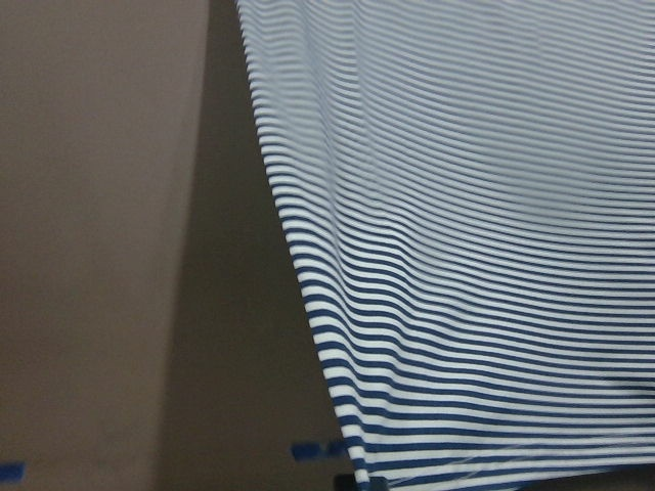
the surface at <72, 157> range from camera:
24.9 cm
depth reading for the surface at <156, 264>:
25.3 cm
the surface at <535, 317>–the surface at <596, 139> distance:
15.1 cm
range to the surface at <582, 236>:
30.8 cm
